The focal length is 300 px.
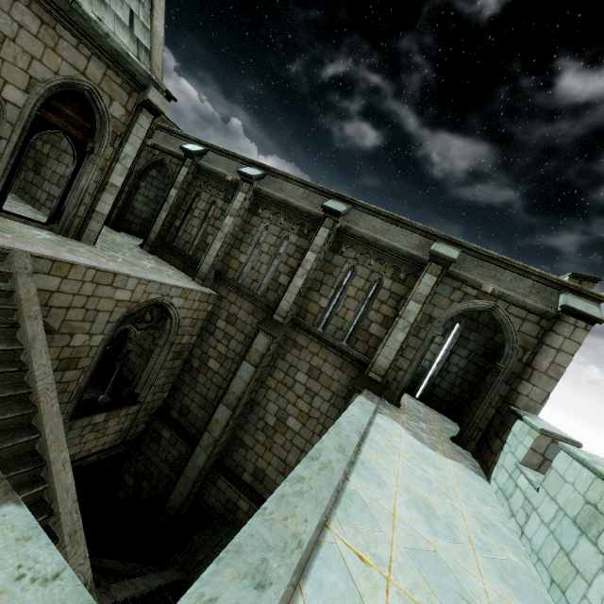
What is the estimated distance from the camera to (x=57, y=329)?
711cm

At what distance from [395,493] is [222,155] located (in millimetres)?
12686

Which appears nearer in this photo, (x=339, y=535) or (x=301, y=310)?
(x=339, y=535)

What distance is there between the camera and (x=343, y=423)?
18.0 feet

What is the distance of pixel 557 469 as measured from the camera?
4.83 metres

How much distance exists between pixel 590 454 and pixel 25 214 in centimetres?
1386

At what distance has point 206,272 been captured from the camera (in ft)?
38.2

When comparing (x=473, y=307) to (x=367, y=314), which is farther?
(x=367, y=314)

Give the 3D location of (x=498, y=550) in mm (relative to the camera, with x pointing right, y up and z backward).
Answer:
(2711, -3426, -4160)

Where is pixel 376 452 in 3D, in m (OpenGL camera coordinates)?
(1.28, -2.59, -5.20)

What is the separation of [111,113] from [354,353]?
31.4ft

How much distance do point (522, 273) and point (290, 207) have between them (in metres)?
7.47

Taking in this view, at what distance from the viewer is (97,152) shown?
8117 mm

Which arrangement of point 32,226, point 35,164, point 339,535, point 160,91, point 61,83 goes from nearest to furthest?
point 339,535
point 61,83
point 32,226
point 160,91
point 35,164

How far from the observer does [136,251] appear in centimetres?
1172

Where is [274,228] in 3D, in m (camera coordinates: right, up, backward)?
(-1.04, 2.74, -11.33)

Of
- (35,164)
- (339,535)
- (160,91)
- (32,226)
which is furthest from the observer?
(35,164)

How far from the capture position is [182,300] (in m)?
10.2

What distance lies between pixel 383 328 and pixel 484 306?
287 centimetres

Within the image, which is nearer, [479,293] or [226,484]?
[479,293]

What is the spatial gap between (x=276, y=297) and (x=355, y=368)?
3704 mm

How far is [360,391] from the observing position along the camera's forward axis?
8.82m

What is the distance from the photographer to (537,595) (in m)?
3.64
